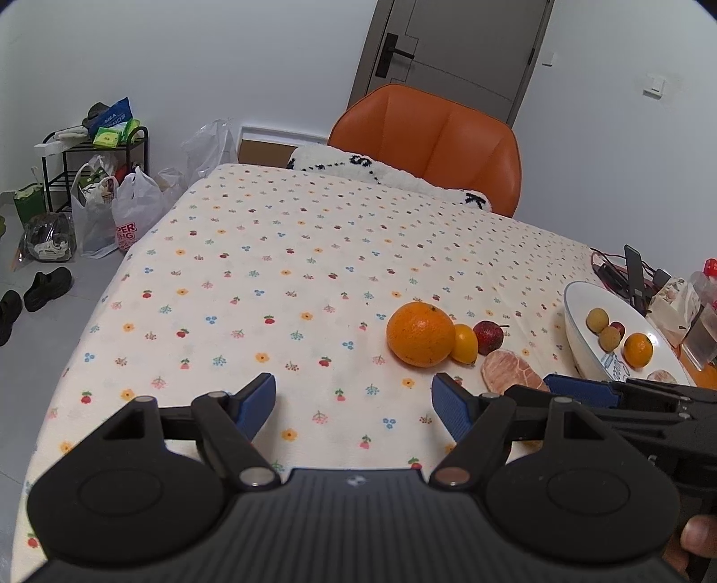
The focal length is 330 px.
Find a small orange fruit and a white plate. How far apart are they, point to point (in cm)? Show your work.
Small orange fruit: at (464, 353), depth ≈ 21.6 cm
White plate: at (581, 296), depth ≈ 30.2 cm
Gap in the image plane ≈ 17.5 cm
Depth gap = 30.2 − 21.6 = 8.6 cm
Straight-line distance = √(gap in the image plane² + depth gap²) = √(17.5² + 8.6²) = 19.5 cm
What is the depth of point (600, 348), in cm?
27.9
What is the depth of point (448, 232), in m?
0.402
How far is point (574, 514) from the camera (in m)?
0.040
